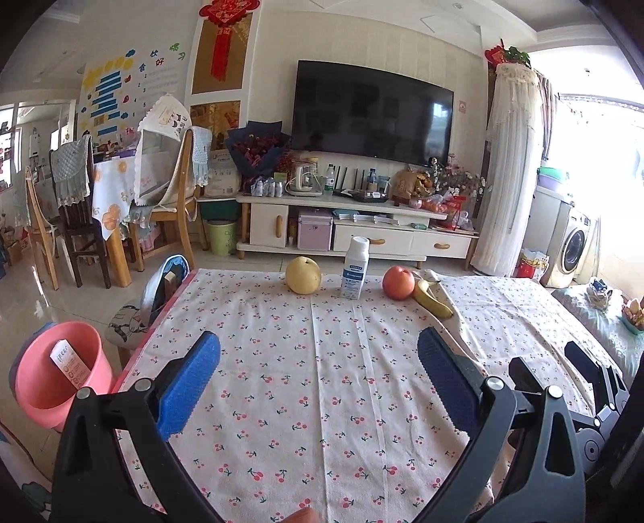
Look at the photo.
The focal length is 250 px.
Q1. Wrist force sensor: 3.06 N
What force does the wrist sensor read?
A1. 3.06 N

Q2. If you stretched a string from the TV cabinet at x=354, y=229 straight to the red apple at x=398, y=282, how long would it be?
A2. 1.084 metres

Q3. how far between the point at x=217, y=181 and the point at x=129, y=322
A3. 1.210 metres

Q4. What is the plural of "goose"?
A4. Geese

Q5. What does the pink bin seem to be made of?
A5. Plastic

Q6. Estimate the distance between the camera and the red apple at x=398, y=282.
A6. 0.541 metres

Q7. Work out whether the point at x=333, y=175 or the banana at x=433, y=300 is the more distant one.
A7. the point at x=333, y=175

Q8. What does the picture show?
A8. A bright living room seen past gripper jaws, with fruit and a white bottle on a floral-covered table in front of a wall-mounted TV.

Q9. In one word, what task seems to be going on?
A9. Grasping

